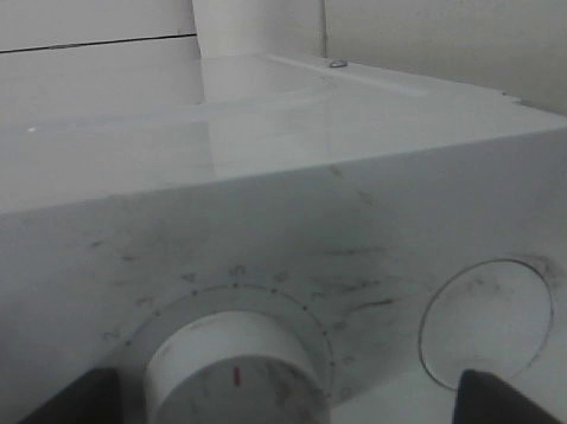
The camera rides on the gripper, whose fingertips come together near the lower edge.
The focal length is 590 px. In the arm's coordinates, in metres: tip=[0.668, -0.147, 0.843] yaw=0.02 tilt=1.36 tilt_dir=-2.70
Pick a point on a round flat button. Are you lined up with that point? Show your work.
Round flat button: at (485, 326)
Spot straight below the gripper: (285, 415)
Gap right in the image ≈ -0.014 m, ignoring height (the point only appears right of the landing spot because of the viewpoint)
Gap up in the image ≈ -0.003 m
Image right, in the arm's axes = (cos(yaw), sin(yaw)) = (cos(0.02), sin(0.02)) = (1.000, 0.020)
Image up, in the arm's axes = (-sin(yaw), cos(yaw)) = (-0.020, 1.000)
Move = gap right × image right + gap up × image up = -0.014 × (1.000, 0.020) + (-0.003) × (-0.020, 1.000) = (-0.014, -0.003) m
Target = tip + move = (0.668, -0.147) + (-0.014, -0.003) = (0.654, -0.150) m
Length of the move = √((-0.014)² + (-0.003)²) = 0.014 m
Lined up (within 0.02 m)? 0.014 < 0.02, so yes
